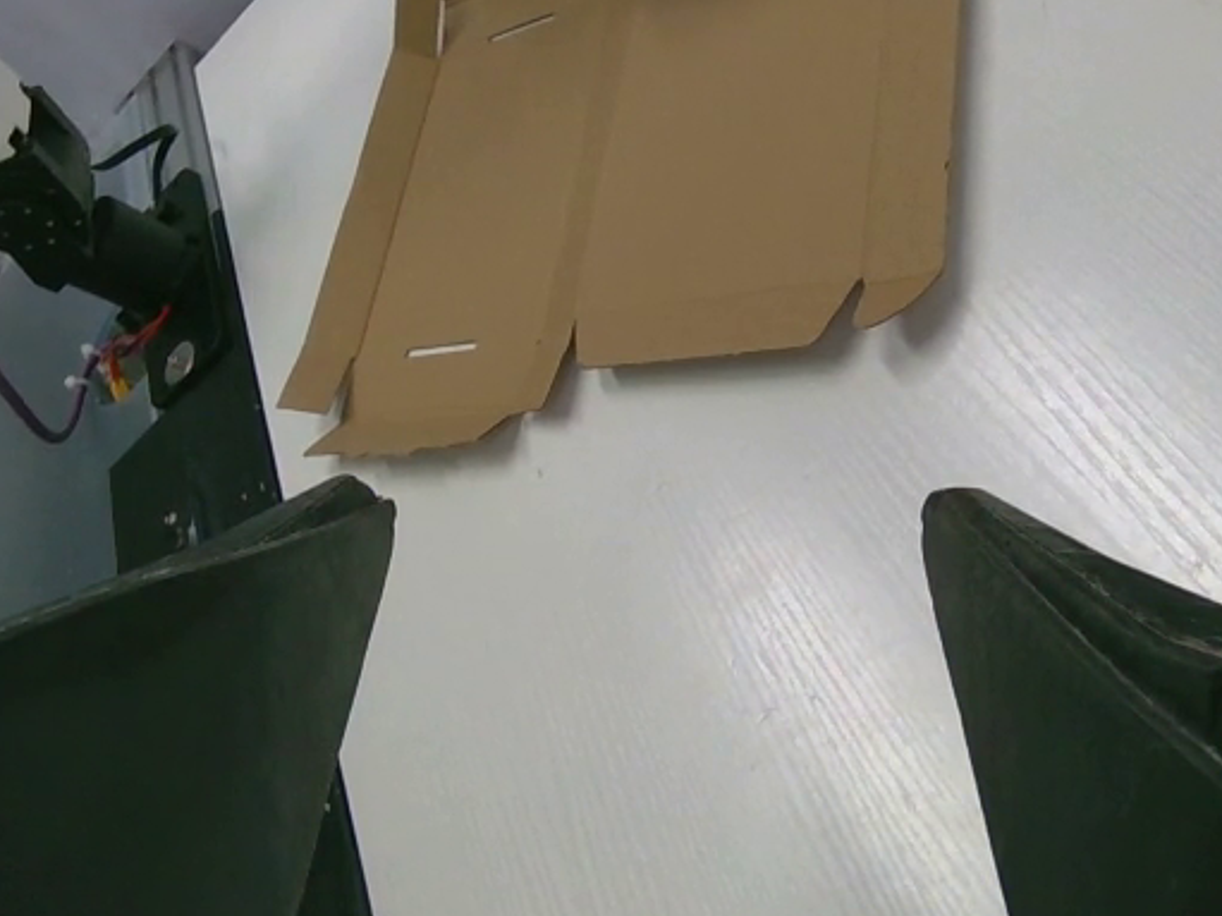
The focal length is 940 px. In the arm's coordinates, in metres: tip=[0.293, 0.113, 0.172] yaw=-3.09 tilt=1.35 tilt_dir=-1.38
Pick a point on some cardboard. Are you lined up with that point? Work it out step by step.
Cardboard: at (651, 159)
Where the gripper would land if lowered straight down: (958, 651)
Offset right in the image: about -0.110 m
Offset up in the image: about 0.227 m
Image right, in the arm's axes = (cos(yaw), sin(yaw)) = (cos(-3.09), sin(-3.09)) = (-0.999, -0.052)
Image up, in the arm's axes = (-sin(yaw), cos(yaw)) = (0.052, -0.999)
Move = offset right * image right + offset up * image up = -0.110 * (-0.999, -0.052) + 0.227 * (0.052, -0.999) = (0.122, -0.221) m
Goal = tip + move = (0.293, 0.113) + (0.122, -0.221) = (0.415, -0.108) m
Distance to move = sqrt(0.122^2 + (-0.221)^2) = 0.252 m
Lined up (within 0.02 m)? 0.252 >= 0.02, so no
